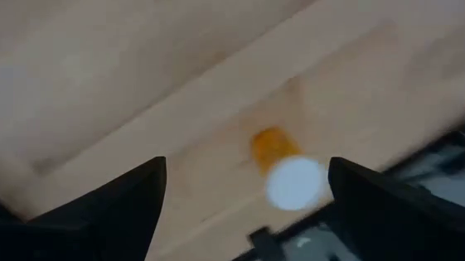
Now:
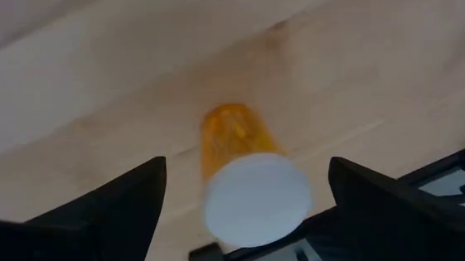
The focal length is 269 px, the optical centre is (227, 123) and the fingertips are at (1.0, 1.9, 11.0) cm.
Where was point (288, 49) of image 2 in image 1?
[301, 92]
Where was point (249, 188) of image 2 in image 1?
[289, 176]
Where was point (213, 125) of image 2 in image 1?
[259, 143]
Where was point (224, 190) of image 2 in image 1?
[276, 177]
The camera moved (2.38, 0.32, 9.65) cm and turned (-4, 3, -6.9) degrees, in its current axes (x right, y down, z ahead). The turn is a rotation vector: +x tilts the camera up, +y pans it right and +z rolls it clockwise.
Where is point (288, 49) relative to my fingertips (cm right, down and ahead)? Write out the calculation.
Same point in image 1: (301, 92)
Lens distortion: small
With the camera's turn undone = (301, 92) rotated by (4, -3, 6.9) degrees = (291, 82)
Parallax in y = 82 - 49 = 33 px
Pixels from centre = 82 - 123 = -41 px
Depth = (focal length * move down - pixels from centre * move ahead) / parallax = (269 * 0.32 - (-41) * 9.65) / 33 = (86.08 - (-395.65)) / 33 = 481.73 / 33 = 14.6 cm
Right of the camera = (x - centre x) * depth / focal length = (288 - 227) * 14.6 / 269 = 3.3 cm
Down from the camera = (y - centre y) * depth / focal length = (49 - 123) * 14.6 / 269 = -4.0 cm
From the fingertips = (right, down, depth) - fingertips = (3.3, -4.0, 14.6) - (1.0, 1.9, 11.0) = (2.3, -5.9, 3.6) cm
Is that point where the fingertips would close? no
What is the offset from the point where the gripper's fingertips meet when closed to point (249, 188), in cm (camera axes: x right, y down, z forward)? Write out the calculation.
Same point in image 1: (289, 176)
Lens distortion: small
With the camera's turn undone = (289, 176) rotated by (4, -3, 6.9) degrees = (268, 162)
Parallax in y = 162 - 188 = -26 px
Pixels from centre = 162 - 123 = 39 px
Depth = (focal length * move down - pixels from centre * move ahead) / parallax = (269 * 0.32 - 39 * 9.65) / (-26) = (86.08 - 376.35) / (-26) = -290.27 / (-26) = 11.2 cm
Right of the camera = (x - centre x) * depth / focal length = (249 - 227) * 11.2 / 269 = 0.9 cm
Down from the camera = (y - centre y) * depth / focal length = (188 - 123) * 11.2 / 269 = 2.7 cm
From the fingertips = (right, down, depth) - fingertips = (0.9, 2.7, 11.2) - (1.0, 1.9, 11.0) = (-0.1, 0.8, 0.2) cm
Is that point where the fingertips would close? yes
